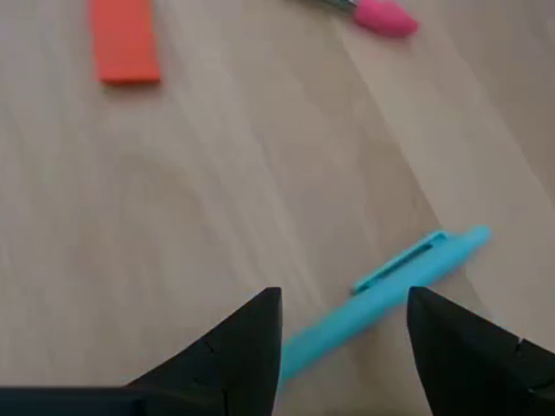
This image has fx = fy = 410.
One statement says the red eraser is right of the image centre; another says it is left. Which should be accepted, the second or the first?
the second
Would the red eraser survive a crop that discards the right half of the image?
yes
